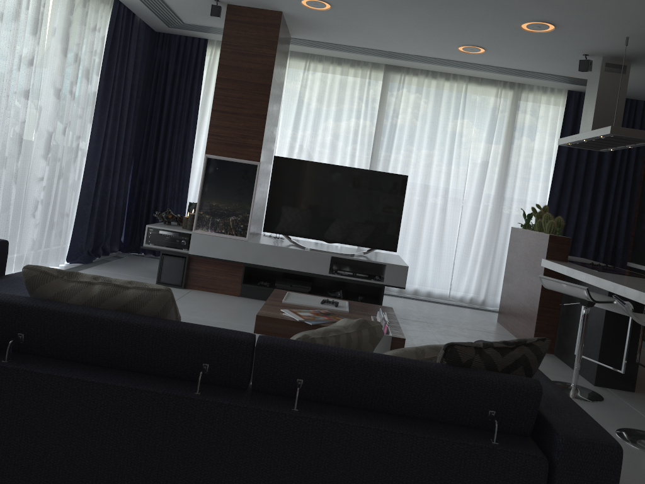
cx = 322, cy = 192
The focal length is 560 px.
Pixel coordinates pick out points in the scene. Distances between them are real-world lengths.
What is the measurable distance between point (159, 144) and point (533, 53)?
412 cm

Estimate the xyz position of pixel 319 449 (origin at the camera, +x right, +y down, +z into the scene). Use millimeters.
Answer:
(-8, 695, 1503)

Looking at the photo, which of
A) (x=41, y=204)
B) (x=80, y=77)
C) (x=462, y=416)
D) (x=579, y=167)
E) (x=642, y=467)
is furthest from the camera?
(x=579, y=167)

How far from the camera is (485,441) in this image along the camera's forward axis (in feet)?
4.97

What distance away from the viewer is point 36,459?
1534 mm

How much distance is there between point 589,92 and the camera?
4.98m

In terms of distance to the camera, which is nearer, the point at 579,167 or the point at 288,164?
the point at 288,164

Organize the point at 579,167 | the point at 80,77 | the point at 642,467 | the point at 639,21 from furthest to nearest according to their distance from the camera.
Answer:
the point at 579,167 > the point at 80,77 > the point at 639,21 > the point at 642,467

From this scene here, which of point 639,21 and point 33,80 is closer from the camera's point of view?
point 639,21

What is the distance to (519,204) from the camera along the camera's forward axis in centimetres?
628

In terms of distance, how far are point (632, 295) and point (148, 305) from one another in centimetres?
270

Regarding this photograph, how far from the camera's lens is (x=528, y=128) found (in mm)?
6307

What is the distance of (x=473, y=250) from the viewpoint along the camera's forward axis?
6.34m

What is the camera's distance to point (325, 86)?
641 centimetres

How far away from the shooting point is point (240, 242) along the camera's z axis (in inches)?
192

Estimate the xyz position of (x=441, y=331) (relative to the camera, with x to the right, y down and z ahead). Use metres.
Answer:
(1.02, 1.19, 4.76)

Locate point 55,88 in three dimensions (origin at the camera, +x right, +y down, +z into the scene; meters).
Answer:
(-2.15, -0.84, 4.49)

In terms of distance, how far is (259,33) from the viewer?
492cm

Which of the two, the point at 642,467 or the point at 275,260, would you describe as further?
the point at 275,260

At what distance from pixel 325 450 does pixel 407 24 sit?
156 inches

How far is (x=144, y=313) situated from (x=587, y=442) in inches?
50.5

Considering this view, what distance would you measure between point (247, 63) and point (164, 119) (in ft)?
6.04

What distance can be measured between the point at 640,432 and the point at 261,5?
411cm
